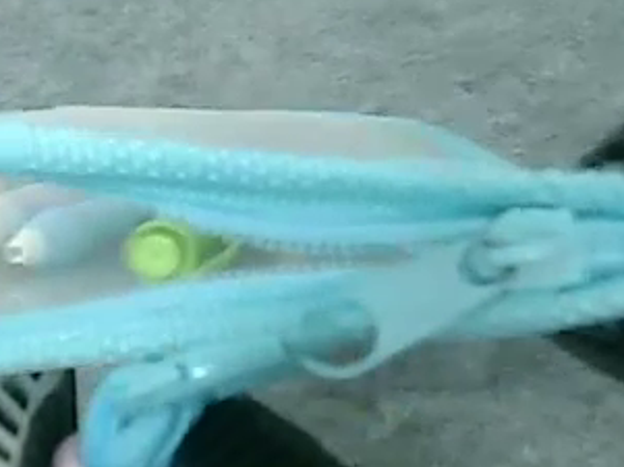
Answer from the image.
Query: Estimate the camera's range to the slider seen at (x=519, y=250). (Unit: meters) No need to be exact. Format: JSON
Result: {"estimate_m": 0.11}
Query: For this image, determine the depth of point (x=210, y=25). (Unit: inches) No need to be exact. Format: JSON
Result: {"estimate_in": 12}
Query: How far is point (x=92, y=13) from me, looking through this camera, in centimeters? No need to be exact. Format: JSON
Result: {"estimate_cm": 32}
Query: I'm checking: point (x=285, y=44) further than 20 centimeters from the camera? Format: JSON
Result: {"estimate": true}
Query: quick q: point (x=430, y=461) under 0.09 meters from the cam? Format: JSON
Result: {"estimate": false}
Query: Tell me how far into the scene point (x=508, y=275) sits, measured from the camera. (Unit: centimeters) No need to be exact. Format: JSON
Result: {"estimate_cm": 11}
